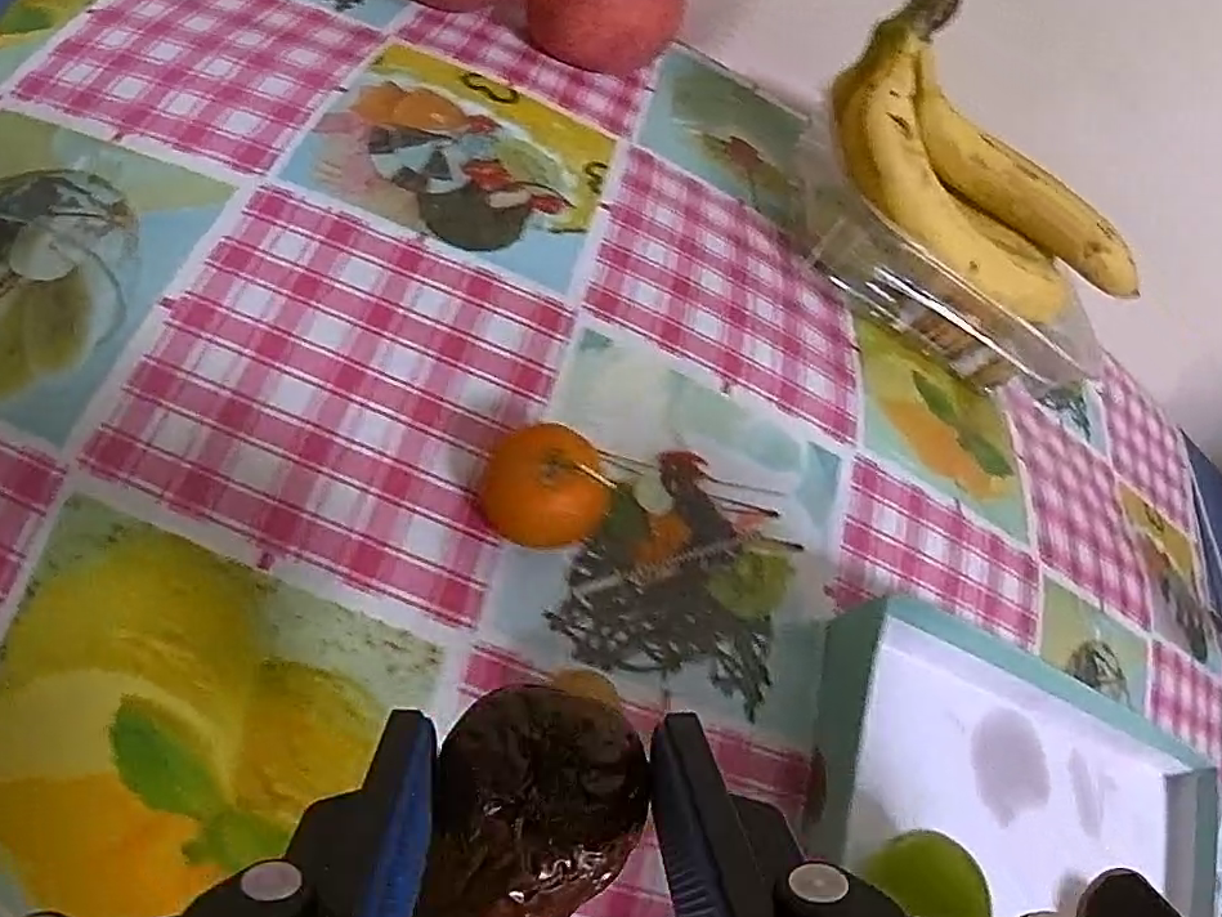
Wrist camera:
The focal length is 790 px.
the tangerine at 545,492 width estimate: 3 centimetres.
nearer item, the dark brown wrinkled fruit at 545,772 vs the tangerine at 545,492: The dark brown wrinkled fruit.
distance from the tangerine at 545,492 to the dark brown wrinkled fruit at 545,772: 11 centimetres.
